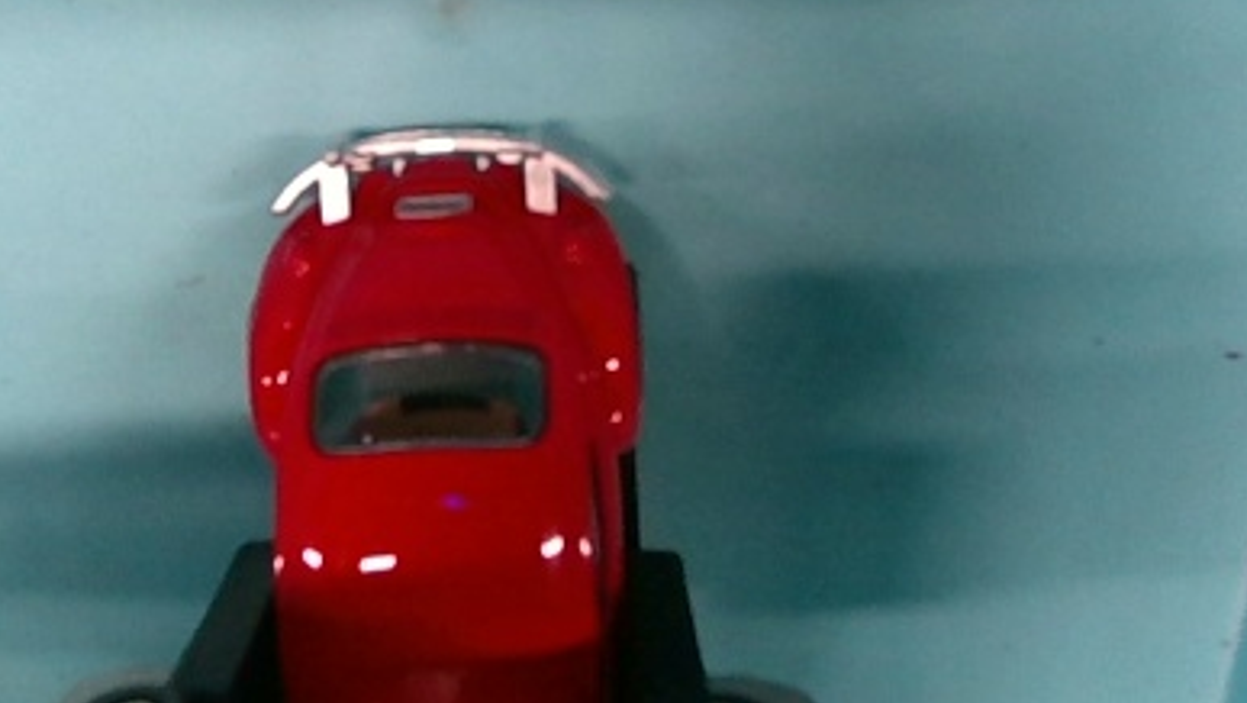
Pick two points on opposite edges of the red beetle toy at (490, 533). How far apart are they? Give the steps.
Physical size ≈ 3.8 cm
Edge pixels: (278, 533), (629, 533)
Size in pixels = 629 - 278 = 351 px
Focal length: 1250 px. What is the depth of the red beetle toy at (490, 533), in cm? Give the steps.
Distance from the camera = focal length · physical size / size in pixels = 1250 · 3.8 / 351 = 13.5 cm
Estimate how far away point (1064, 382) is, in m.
0.166
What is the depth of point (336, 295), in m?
0.134
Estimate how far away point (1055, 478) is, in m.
0.172
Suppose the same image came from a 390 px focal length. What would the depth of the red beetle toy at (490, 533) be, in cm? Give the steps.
Distance from the camera = focal length · physical size / size in pixels = 390 · 3.8 / 351 = 4.2 cm
